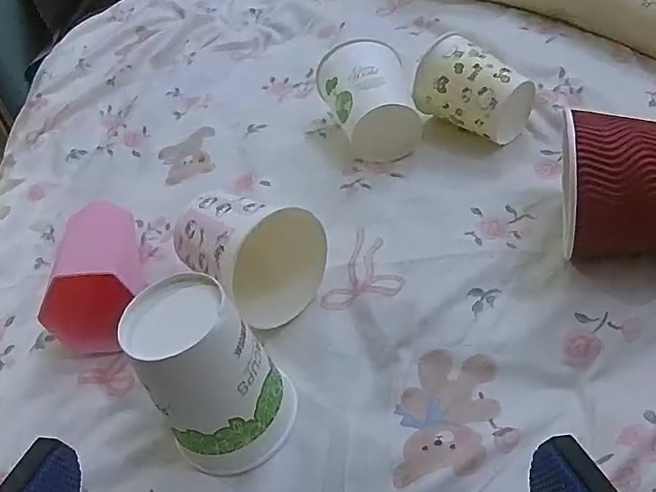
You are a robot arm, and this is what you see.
(1) How far should the jaws open to grab the leaf-print cup located at (x=202, y=367), in cm? Tell me briefly.
Solution: roughly 5.6 cm
(2) how long is the leaf-print cup located at (x=202, y=367)
I need it in cm. Answer in a sentence.
Solution: It measures roughly 10.2 cm.
